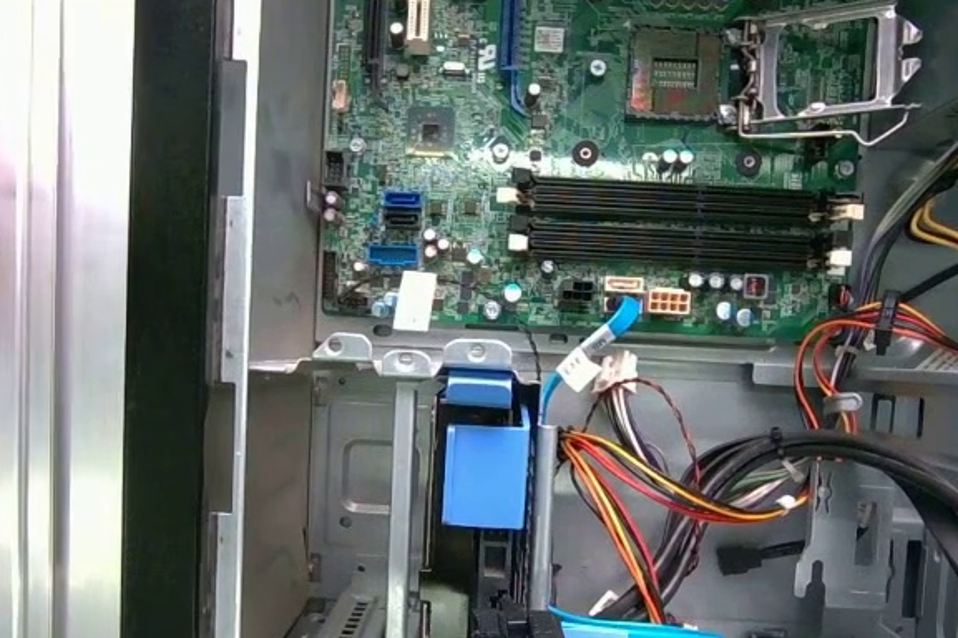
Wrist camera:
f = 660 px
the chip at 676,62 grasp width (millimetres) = 40
